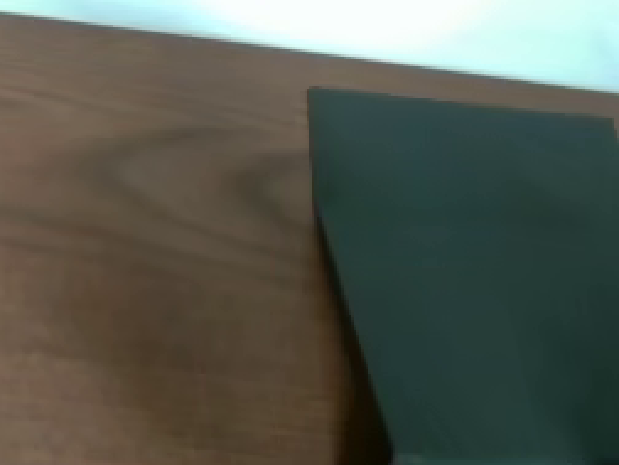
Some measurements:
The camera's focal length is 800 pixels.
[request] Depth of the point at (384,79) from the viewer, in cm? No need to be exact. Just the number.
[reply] 51
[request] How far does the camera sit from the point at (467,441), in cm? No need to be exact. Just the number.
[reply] 33
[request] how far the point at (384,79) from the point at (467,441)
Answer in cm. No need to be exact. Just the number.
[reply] 26
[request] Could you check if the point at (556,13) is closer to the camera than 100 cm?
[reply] yes
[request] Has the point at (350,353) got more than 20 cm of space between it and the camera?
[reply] yes
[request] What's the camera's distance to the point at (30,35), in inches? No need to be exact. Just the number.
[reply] 18
